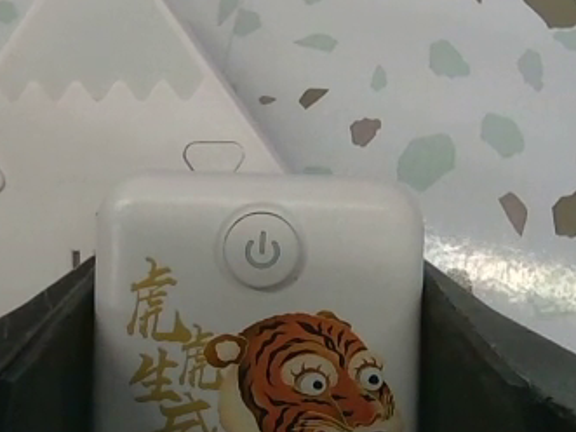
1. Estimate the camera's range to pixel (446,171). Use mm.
It's 223 millimeters away.
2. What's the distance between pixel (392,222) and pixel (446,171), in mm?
approx 113 millimeters
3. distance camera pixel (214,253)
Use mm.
Somewhere near 112 millimeters.
